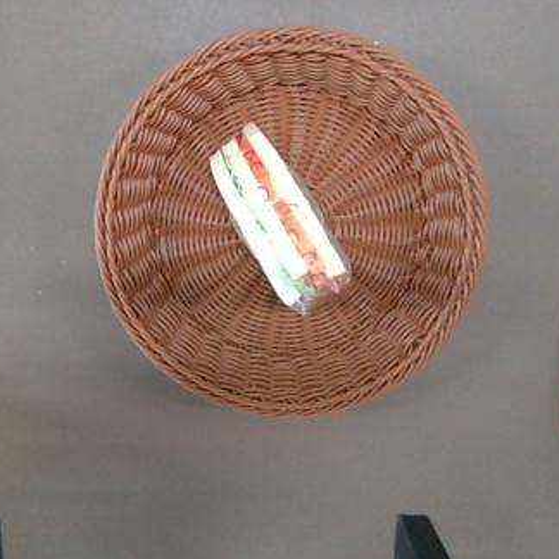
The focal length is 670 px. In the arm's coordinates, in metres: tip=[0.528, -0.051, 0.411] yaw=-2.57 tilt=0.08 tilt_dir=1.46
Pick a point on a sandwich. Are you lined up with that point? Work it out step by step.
Sandwich: at (278, 219)
Where the gripper would land: (258, 267)
Offset right in the picture ≈ 0.016 m
Offset up in the picture ≈ 0.045 m
Picture right, in the arm's axes = (cos(yaw), sin(yaw)) = (cos(-2.57), sin(-2.57)) = (-0.841, -0.541)
Picture up, in the arm's axes = (-sin(yaw), cos(yaw)) = (0.541, -0.841)
Move = offset right * picture right + offset up * picture up = 0.016 * (-0.841, -0.541) + 0.045 * (0.541, -0.841) = (0.011, -0.047) m
Goal = tip + move = (0.528, -0.051) + (0.011, -0.047) = (0.539, -0.098) m
Distance to move = sqrt(0.011^2 + (-0.047)^2) = 0.048 m
Lined up (within 0.02 m)? 0.048 >= 0.02, so no
